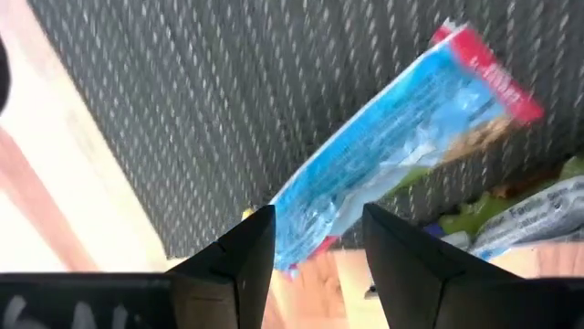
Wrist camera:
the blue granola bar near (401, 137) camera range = 4.3in
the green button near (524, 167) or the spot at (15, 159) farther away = not visible
